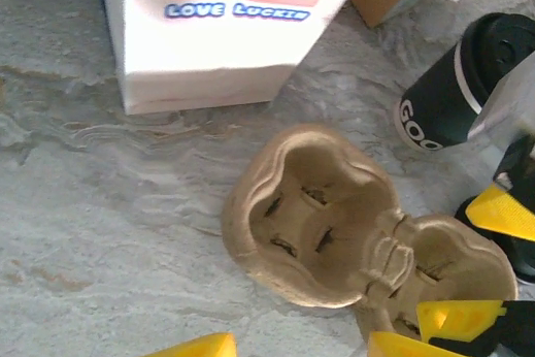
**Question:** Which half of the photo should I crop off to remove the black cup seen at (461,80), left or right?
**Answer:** right

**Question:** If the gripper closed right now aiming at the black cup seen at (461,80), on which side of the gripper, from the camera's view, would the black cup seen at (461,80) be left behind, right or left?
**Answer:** right

